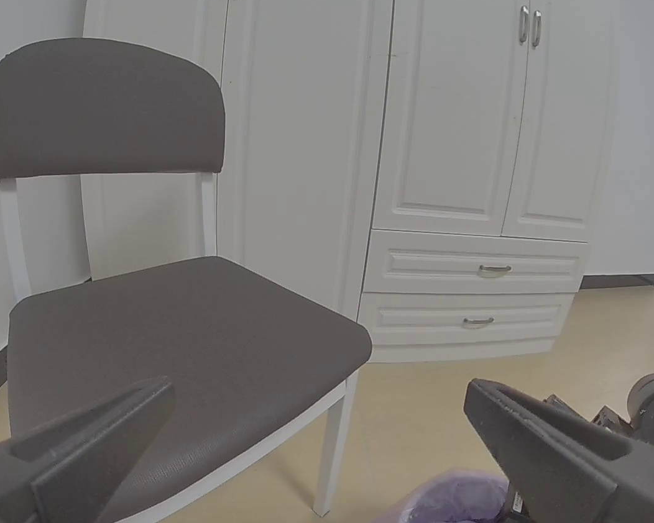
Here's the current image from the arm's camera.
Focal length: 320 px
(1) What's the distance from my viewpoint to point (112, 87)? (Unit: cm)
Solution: 37.3 cm
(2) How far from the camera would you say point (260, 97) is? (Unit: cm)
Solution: 68.9 cm
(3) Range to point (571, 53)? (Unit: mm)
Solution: 687 mm
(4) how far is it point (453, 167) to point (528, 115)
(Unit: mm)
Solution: 277 mm
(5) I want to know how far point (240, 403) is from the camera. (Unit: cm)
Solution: 27.4 cm
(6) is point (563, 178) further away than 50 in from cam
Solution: no
